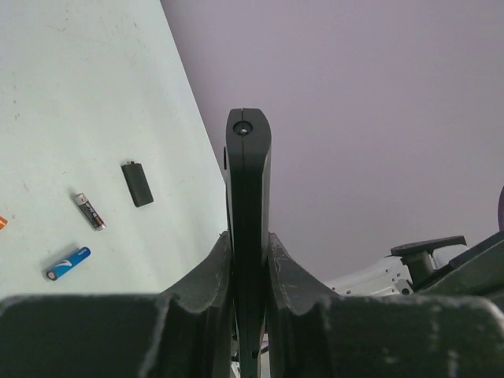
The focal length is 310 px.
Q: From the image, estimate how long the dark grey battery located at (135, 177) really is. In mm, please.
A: ~57mm
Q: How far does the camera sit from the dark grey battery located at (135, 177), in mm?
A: ~404mm
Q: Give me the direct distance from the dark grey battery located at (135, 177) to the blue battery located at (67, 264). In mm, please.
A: ~162mm
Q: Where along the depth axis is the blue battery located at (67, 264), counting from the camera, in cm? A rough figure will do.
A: ~26cm
